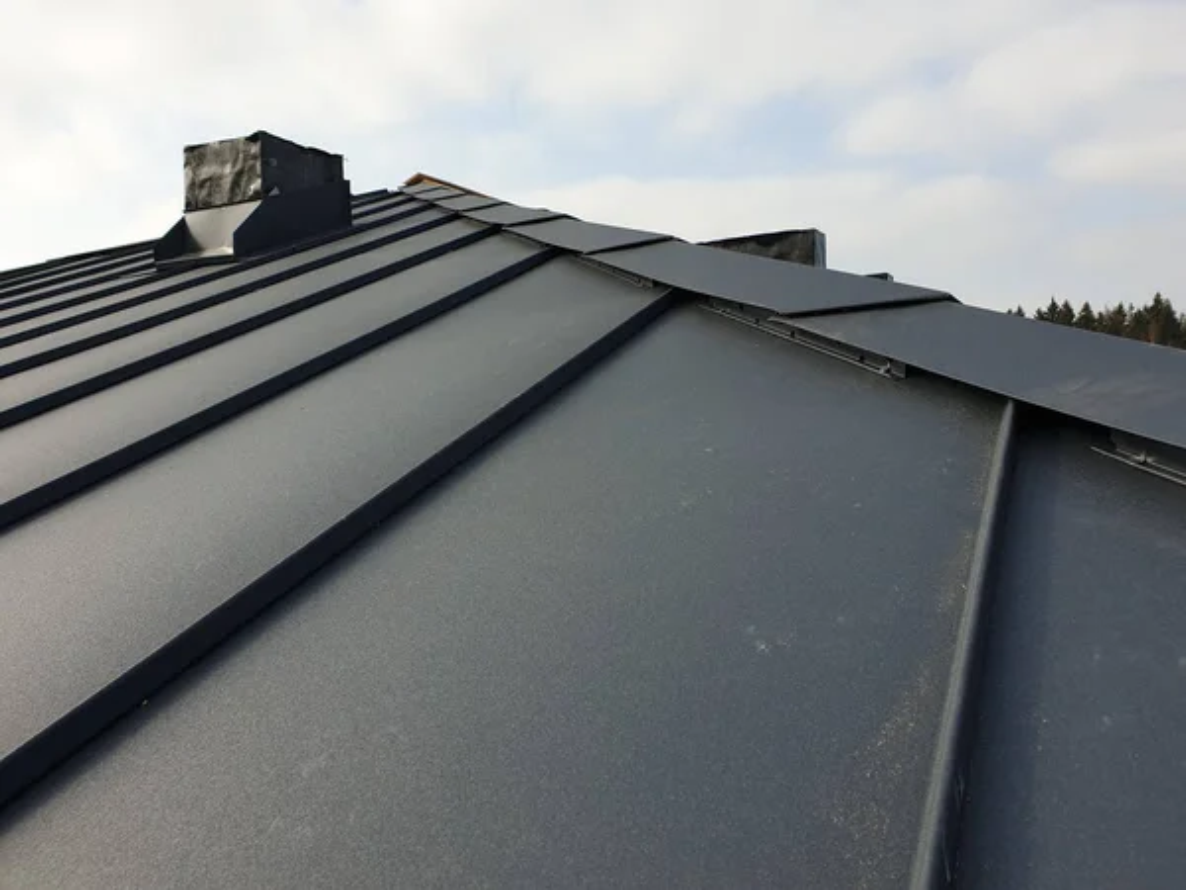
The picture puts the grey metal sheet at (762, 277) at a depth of 1.7 m.
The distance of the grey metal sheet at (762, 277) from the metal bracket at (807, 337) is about 0.2 m.
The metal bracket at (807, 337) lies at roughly 1.5 m from the camera.
